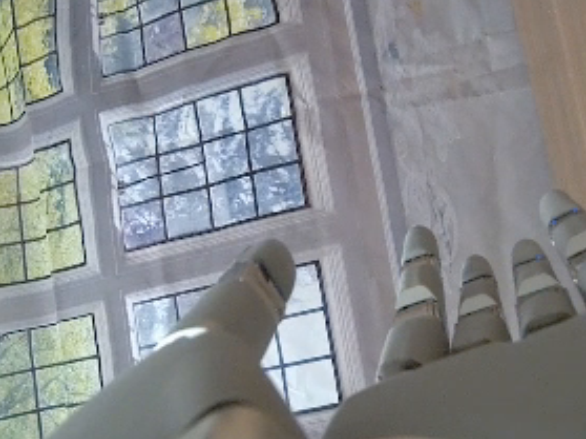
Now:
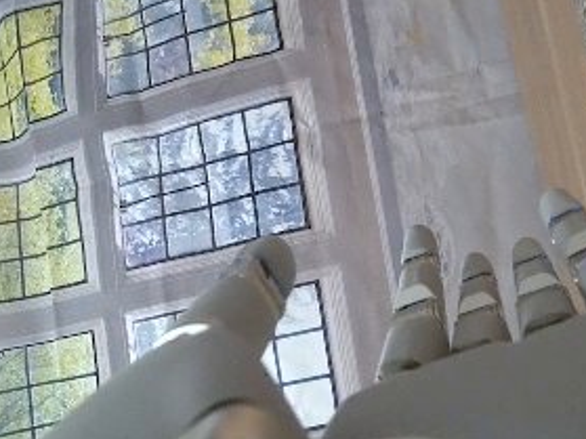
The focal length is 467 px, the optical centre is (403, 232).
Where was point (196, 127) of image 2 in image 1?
[192, 105]
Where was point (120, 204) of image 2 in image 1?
[118, 186]
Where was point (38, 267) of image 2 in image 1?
[40, 251]
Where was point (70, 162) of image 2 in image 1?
[67, 144]
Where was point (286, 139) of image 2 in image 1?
[284, 116]
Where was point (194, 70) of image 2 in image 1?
[189, 46]
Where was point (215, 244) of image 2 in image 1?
[213, 225]
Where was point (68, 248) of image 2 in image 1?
[67, 231]
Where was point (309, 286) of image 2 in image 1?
[310, 266]
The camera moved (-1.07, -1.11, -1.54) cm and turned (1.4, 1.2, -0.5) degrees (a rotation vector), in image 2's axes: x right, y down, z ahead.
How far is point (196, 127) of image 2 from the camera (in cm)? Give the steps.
Match in image 1: (192, 105)
Lens distortion: small, but non-square pixels can throw off triangulation
Depth ≈ 64.2 cm
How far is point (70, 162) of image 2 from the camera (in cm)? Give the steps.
Match in image 1: (67, 144)
Lens distortion: small, but non-square pixels can throw off triangulation
Depth ≈ 67.4 cm
